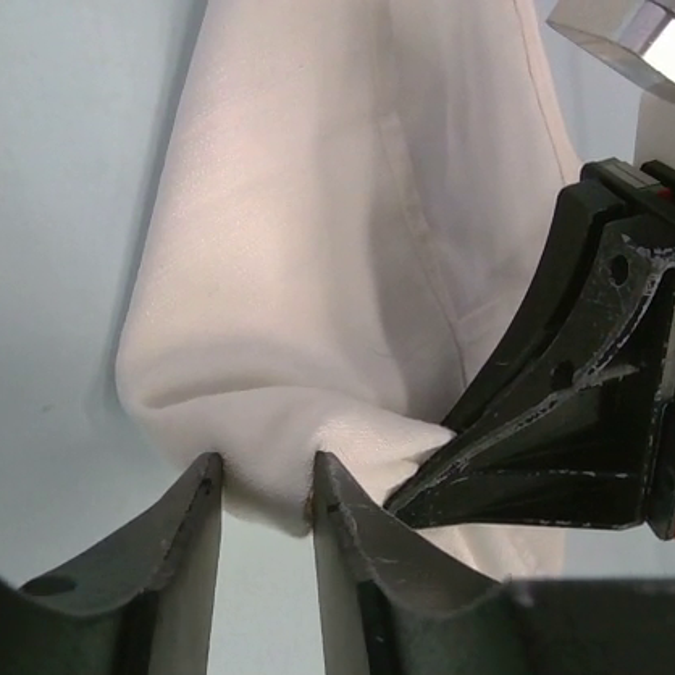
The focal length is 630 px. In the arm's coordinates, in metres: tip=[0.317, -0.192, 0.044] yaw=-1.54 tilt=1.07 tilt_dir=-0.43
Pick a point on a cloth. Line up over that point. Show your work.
Cloth: at (372, 160)
Spot straight below the gripper: (254, 466)
Error right in the picture ~ 0.073 m
Error up in the picture ~ 0.102 m
Picture right, in the arm's axes = (cos(yaw), sin(yaw)) = (cos(-1.54), sin(-1.54)) = (0.031, -1.000)
Picture up, in the arm's axes = (-sin(yaw), cos(yaw)) = (1.000, 0.031)
Move = error right * picture right + error up * picture up = 0.073 * (0.031, -1.000) + 0.102 * (1.000, 0.031) = (0.104, -0.070) m
Goal = tip + move = (0.317, -0.192) + (0.104, -0.070) = (0.421, -0.262) m
Distance to move = sqrt(0.104**2 + (-0.070)**2) = 0.125 m
Lined up before moving (within 0.02 m)? 0.125 >= 0.02, so no
